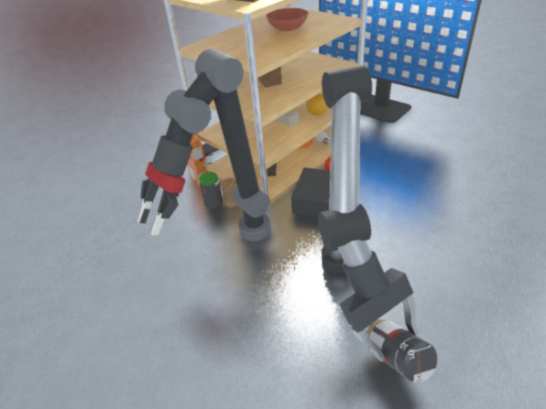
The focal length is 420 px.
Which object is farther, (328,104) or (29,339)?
(29,339)

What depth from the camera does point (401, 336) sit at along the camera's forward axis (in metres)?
0.808

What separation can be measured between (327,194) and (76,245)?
2.501 feet

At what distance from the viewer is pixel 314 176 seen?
1311mm

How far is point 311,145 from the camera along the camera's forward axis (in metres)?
1.532

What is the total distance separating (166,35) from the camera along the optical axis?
105.62 inches

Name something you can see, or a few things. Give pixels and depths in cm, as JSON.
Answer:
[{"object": "monitor", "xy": [407, 36], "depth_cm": 149.4}, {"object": "box", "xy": [311, 192], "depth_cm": 125.0}, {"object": "block", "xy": [289, 118], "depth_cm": 135.1}, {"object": "jar", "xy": [404, 350], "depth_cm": 77.4}]

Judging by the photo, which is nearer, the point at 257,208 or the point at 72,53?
the point at 257,208

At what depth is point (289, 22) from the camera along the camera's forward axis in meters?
1.197

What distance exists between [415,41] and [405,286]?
103.8cm

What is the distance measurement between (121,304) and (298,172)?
0.691 meters

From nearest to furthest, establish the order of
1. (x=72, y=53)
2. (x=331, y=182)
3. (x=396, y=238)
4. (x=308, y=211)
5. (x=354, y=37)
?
(x=331, y=182)
(x=396, y=238)
(x=308, y=211)
(x=354, y=37)
(x=72, y=53)

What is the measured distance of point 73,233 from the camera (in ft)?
4.196

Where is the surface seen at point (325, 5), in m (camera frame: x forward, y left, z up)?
(1.639, -0.207, 0.782)

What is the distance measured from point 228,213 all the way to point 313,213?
26.5 centimetres

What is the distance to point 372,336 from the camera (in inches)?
33.84

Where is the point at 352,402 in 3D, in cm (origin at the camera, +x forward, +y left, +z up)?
(84.0, -15.8, -39.4)

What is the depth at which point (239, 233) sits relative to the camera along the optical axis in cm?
122.3
